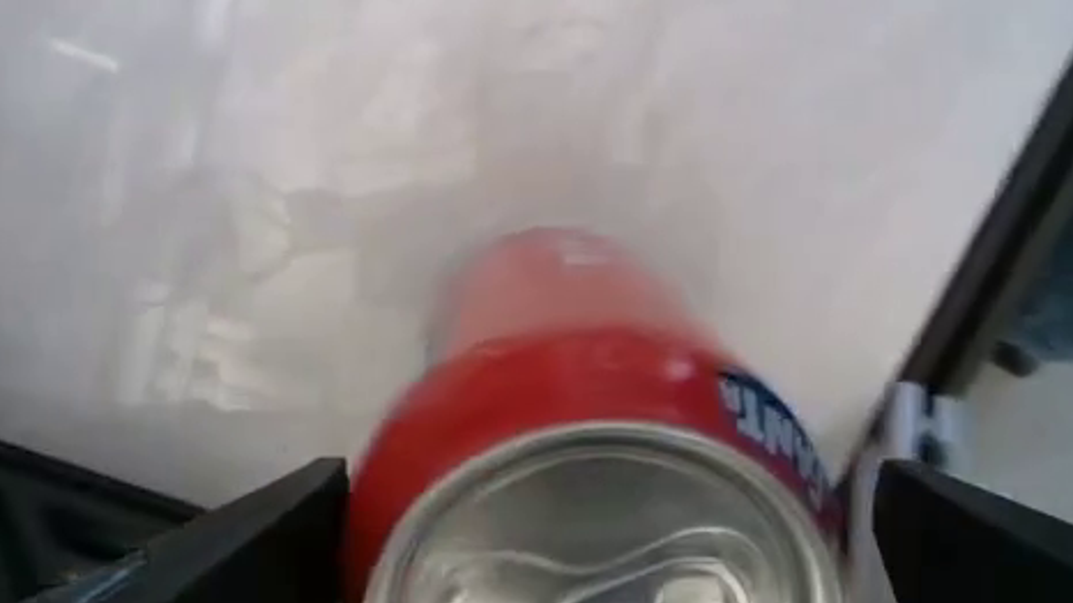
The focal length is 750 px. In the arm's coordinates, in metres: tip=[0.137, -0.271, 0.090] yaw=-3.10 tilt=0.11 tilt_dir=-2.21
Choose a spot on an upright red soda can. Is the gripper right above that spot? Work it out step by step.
Upright red soda can: pixel (599, 514)
Going straight down, the gripper lands at: (591, 491)
Error right in the picture ≈ -0.002 m
Error up in the picture ≈ 0.007 m (measured parallel to the ground, though from here the point appears below the landing spot)
Picture right, in the arm's axes = (cos(yaw), sin(yaw)) = (cos(-3.10), sin(-3.10)) = (-0.999, -0.042)
Picture up, in the arm's axes = (-sin(yaw), cos(yaw)) = (0.042, -0.999)
Move = error right · picture right + error up · picture up = -0.002 · (-0.999, -0.042) + 0.007 · (0.042, -0.999) = (0.002, -0.007) m
Goal = tip + move = (0.137, -0.271) + (0.002, -0.007) = (0.139, -0.278) m
Length of the move = √(0.002² + (-0.007)²) = 0.007 m
Lined up (within 0.02 m)? 0.007 < 0.02, so yes
